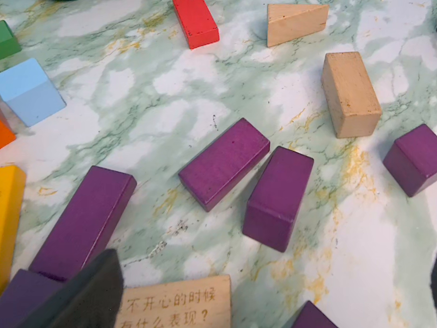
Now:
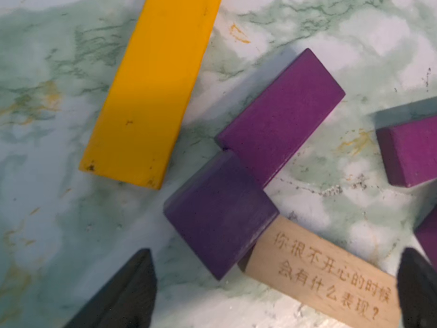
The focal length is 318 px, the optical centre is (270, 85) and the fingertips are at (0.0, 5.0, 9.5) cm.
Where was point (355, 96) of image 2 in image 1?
[157, 170]
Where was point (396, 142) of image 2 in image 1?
[187, 180]
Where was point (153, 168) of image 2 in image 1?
out of view
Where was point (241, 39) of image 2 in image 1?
[49, 193]
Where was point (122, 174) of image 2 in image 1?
out of view
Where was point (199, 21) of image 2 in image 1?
out of view
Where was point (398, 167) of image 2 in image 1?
[197, 196]
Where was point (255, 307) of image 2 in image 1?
out of view
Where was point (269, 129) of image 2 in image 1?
[69, 239]
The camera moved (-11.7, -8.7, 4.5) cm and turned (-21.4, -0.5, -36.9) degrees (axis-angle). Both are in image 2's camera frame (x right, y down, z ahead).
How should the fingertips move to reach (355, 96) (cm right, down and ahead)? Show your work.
Match in image 1: (157, 170)
Lens distortion: small
Without the rotation = (157, 170) rotated by (21.4, 0.5, 36.9) degrees = (167, -28)
Parallax in x = 167 - 355 = -188 px
Pixels from centre = 167 - 270 = -103 px
Depth = (focal length * move right - pixels from centre * move ahead) / parallax = (318 * (-11.7) - (-103) * 4.5) / (-188) = (-3720.6 - (-463.5)) / (-188) = -3257.1 / (-188) = 17.3 cm
Right of the camera = (x - centre x) * depth / focal length = (355 - 270) * 17.3 / 318 = 4.6 cm
Down from the camera = (y - centre y) * depth / focal length = (96 - 85) * 17.3 / 318 = 0.6 cm
Offset = (right, down, depth) - fingertips = (4.6, 0.6, 17.3) - (0.0, 5.0, 9.5) = (4.6, -4.4, 7.8) cm
Between the fingers? no
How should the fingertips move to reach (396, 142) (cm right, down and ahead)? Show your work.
Match in image 1: (187, 180)
Lens distortion: small
Without the rotation = (187, 180) rotated by (21.4, 0.5, 36.9) degrees = (188, 0)
Parallax in x = 188 - 396 = -208 px
Pixels from centre = 188 - 270 = -82 px
Depth = (focal length * move right - pixels from centre * move ahead) / parallax = (318 * (-11.7) - (-82) * 4.5) / (-208) = (-3720.6 - (-369)) / (-208) = -3351.6 / (-208) = 16.1 cm
Right of the camera: about 6.4 cm
Down from the camera: about 2.7 cm
Offset = (right, down, depth) - fingertips = (6.4, 2.7, 16.1) - (0.0, 5.0, 9.5) = (6.4, -2.3, 6.6) cm
Between the fingers? no
